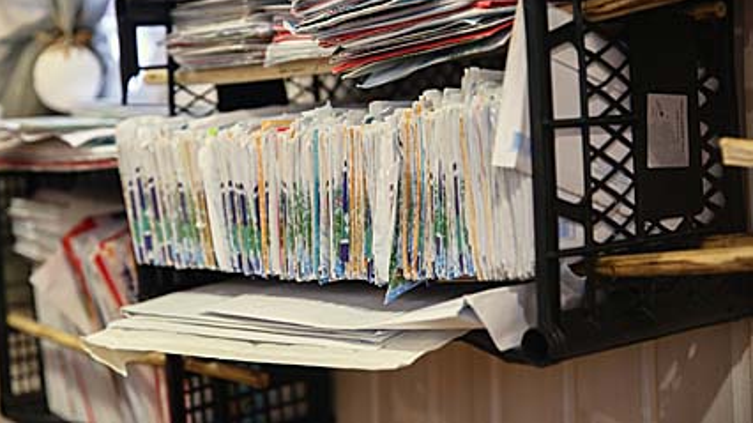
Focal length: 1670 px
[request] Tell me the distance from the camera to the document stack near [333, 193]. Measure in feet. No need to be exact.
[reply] 4 ft
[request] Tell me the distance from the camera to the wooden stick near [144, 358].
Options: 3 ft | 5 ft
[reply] 5 ft
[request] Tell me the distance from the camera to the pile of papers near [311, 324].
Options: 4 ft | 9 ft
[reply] 4 ft
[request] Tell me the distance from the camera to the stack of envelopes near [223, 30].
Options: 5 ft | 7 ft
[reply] 5 ft
